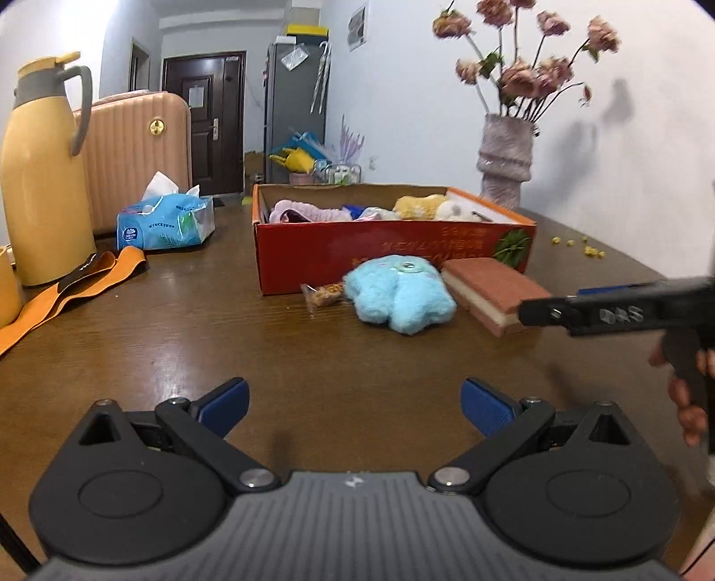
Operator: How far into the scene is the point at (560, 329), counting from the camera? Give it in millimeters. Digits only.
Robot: 282
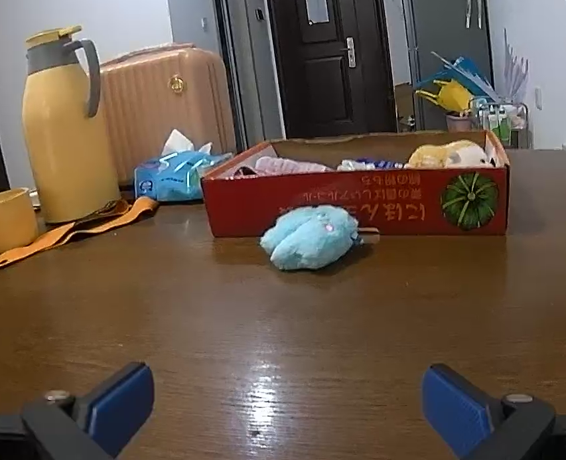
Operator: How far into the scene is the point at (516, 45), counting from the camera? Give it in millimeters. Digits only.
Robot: 2143
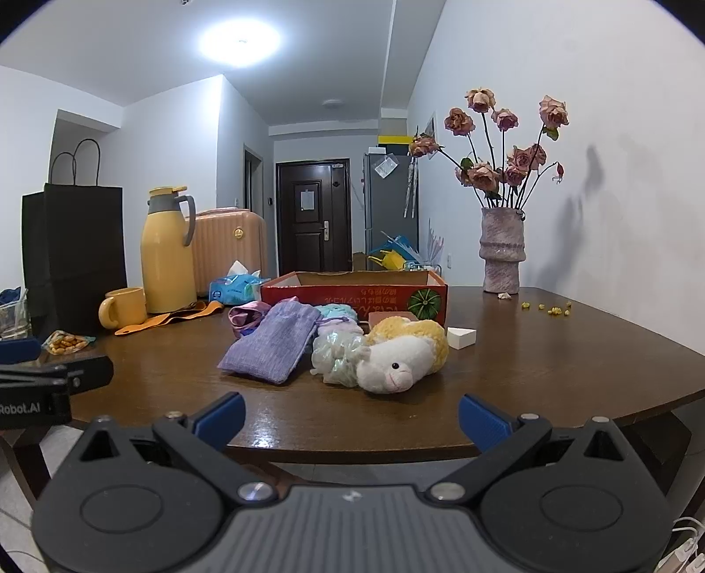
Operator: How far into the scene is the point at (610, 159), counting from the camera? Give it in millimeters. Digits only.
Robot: 526
